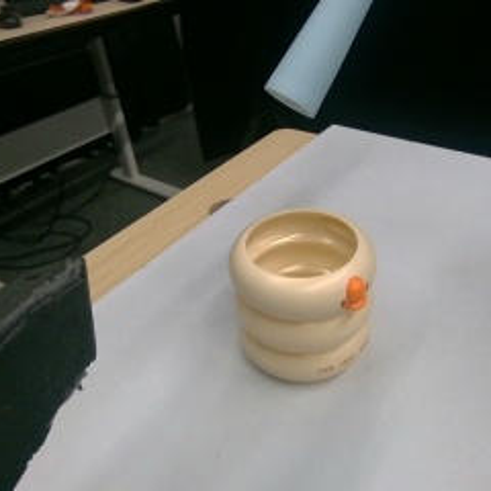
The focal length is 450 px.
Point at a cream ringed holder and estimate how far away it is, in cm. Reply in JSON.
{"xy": [303, 295], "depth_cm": 27.8}
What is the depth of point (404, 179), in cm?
56.4
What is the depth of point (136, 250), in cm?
51.3
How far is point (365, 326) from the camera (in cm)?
33.6
